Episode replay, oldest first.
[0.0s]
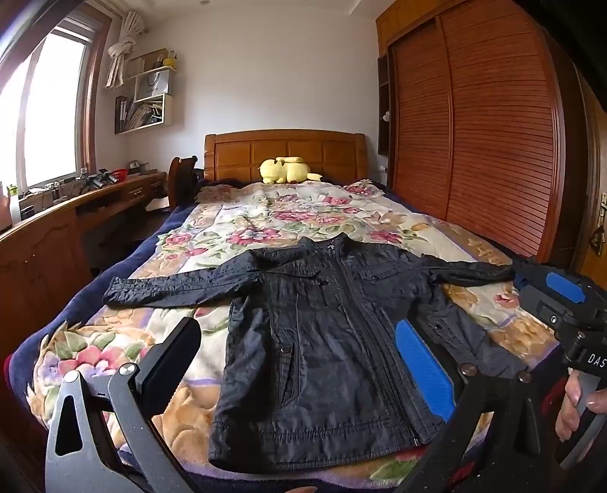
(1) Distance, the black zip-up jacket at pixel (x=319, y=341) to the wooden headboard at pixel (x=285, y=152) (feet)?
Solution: 6
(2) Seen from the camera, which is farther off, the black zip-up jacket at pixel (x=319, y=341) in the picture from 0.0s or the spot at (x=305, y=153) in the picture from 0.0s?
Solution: spot at (x=305, y=153) in the picture from 0.0s
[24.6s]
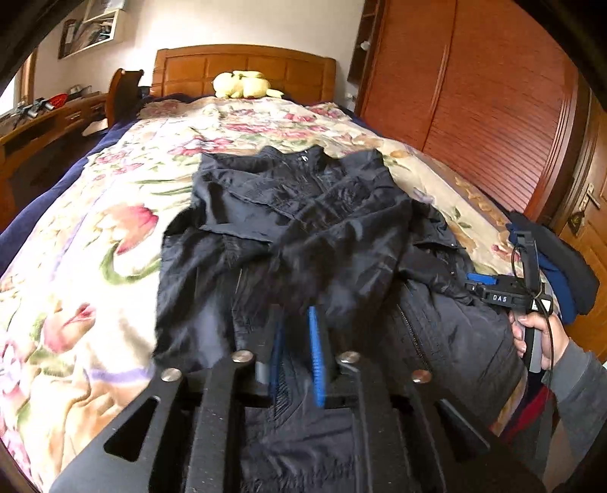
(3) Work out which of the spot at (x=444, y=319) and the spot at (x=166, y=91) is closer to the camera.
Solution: spot at (x=444, y=319)
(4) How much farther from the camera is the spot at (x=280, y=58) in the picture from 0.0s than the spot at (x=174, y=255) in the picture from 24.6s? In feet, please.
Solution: 4
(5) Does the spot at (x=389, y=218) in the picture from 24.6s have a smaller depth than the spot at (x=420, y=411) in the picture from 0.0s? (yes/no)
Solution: no
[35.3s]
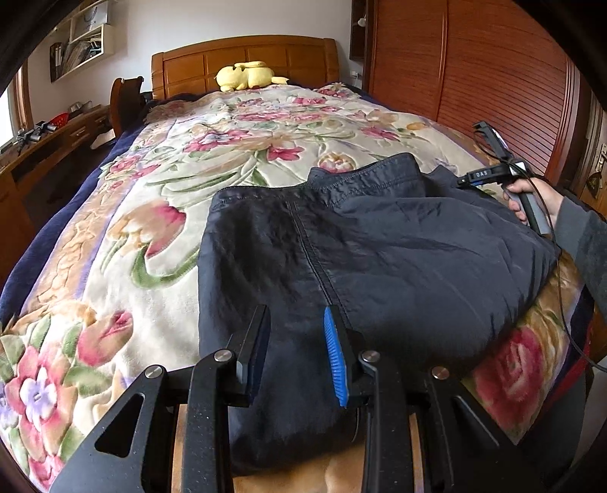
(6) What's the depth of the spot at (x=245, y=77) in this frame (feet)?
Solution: 4
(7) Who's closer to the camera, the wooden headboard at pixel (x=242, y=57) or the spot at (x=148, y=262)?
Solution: spot at (x=148, y=262)
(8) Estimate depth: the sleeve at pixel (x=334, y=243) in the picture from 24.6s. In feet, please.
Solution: 1
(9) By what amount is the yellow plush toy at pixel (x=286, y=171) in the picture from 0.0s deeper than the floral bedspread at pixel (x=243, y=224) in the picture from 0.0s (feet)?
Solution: 2
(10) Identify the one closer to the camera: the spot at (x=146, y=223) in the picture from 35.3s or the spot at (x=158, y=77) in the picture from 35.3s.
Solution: spot at (x=146, y=223) in the picture from 35.3s
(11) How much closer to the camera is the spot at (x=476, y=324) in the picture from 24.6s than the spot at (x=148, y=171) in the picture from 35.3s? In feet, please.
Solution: 1
